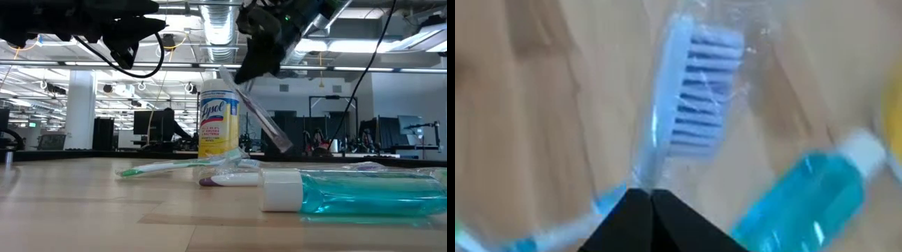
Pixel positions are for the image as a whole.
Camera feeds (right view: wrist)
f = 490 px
Input: Quick one: the wrapped toothbrush at (681, 95) or point (563, 7), which is farther out from the camera?
A. point (563, 7) B. the wrapped toothbrush at (681, 95)
Output: A.
Input: How far away from the viewer does point (516, 221) sit?
A. 113.0 cm B. 238.2 cm C. 53.6 cm D. 25.4 cm
Output: D.
Input: How far from the camera would you say point (566, 181) is?
A. 45.9 cm B. 26.6 cm
Output: B.
Input: what's the real distance the wrapped toothbrush at (681, 95) to point (563, 7)
A. 22.2 cm B. 11.0 cm
Output: A.
Input: I'm trying to tell which is farther from the camera, point (575, 34) or point (535, 249).
A. point (535, 249) B. point (575, 34)
Output: B.
Input: How far does point (777, 34) lie from the point of view of this shot?
A. 62.2 cm B. 31.7 cm C. 122.2 cm D. 16.1 cm
Output: B.
Input: Could you estimate how far point (873, 57) is from the camera?
A. 56.8 cm B. 31.8 cm C. 9.9 cm D. 17.8 cm
Output: B.
